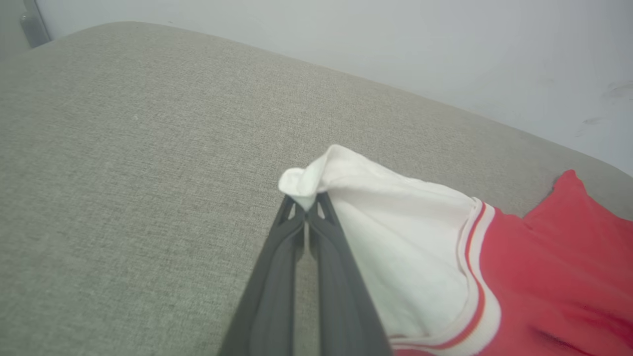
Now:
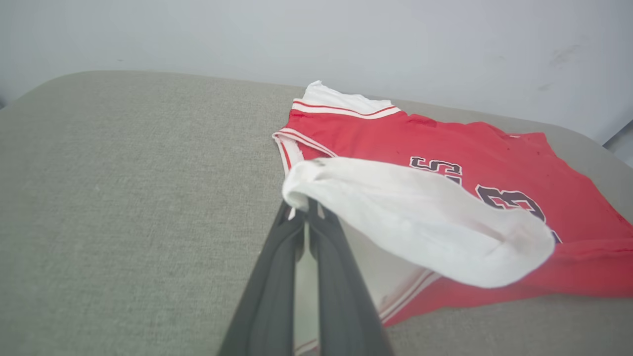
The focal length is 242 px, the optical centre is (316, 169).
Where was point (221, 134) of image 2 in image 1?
[262, 94]
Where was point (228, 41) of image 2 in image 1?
[276, 18]
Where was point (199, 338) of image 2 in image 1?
[213, 274]
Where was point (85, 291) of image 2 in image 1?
[108, 206]
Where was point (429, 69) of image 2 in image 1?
[473, 81]
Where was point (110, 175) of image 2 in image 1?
[150, 109]
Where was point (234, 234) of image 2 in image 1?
[263, 184]
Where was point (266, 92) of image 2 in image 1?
[308, 68]
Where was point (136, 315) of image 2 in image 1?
[154, 238]
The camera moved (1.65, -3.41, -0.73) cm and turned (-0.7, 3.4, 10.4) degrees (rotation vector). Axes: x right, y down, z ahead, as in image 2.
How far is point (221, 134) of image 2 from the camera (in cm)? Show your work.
Match in image 1: (262, 94)
Lens distortion: small
With the camera's turn undone = (262, 94) rotated by (0.7, -3.4, -10.4) degrees = (233, 102)
Parallax in y = 102 − 134 = -32 px
Pixels from centre = 102 − 169 = -67 px
Depth = (focal length × move down − pixels from centre × move ahead) ÷ parallax = (242 × (-3.41) − (-67) × (-0.73)) ÷ (-32) = (-825.22 − 48.91) ÷ (-32) = -874.13 ÷ (-32) = 27.3 cm
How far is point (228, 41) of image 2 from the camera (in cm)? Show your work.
Match in image 1: (276, 18)
Lens distortion: small
With the camera's turn undone = (276, 18) rotated by (0.7, -3.4, -10.4) degrees = (233, 23)
Parallax in y = 23 − 41 = -18 px
Pixels from centre = 23 − 169 = -146 px
Depth = (focal length × move down − pixels from centre × move ahead) ÷ parallax = (242 × (-3.41) − (-146) × (-0.73)) ÷ (-18) = (-825.22 − 106.58) ÷ (-18) = -931.8 ÷ (-18) = 51.8 cm
